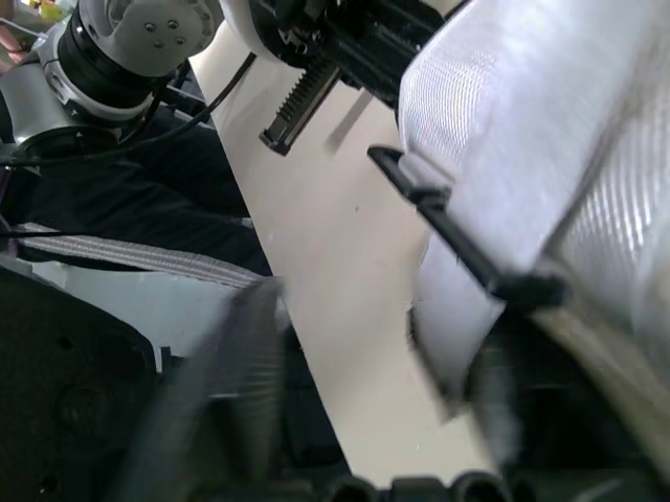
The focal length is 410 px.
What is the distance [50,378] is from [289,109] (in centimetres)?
15.8

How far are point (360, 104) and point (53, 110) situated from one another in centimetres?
18.8

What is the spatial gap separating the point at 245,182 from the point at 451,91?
8.98 inches

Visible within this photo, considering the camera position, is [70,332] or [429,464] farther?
[70,332]

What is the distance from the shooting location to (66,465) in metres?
0.17

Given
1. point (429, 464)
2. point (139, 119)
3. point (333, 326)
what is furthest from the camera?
point (139, 119)

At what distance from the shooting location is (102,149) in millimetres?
273

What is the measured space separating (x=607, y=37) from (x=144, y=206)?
89.5 cm

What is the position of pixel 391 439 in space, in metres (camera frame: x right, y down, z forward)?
(0.021, 0.071, 0.158)

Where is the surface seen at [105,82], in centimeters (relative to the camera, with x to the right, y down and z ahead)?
(-13.5, -10.2, 23.7)

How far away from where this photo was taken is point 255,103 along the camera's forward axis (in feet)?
1.04

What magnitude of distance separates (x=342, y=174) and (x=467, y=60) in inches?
5.36

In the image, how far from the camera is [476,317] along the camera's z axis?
6.8 cm

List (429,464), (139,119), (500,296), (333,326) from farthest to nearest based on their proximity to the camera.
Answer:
1. (139,119)
2. (333,326)
3. (429,464)
4. (500,296)

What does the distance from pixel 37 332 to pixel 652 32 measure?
237 mm

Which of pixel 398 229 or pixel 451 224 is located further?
pixel 398 229

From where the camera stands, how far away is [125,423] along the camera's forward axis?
19.9 cm

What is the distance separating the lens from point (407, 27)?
4.83 inches

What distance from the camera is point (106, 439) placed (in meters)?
0.19

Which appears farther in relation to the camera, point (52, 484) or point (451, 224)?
point (52, 484)

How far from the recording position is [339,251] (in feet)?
0.69

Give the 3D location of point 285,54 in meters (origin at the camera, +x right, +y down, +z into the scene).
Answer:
(-0.020, -0.081, 0.162)

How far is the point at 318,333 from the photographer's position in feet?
0.67
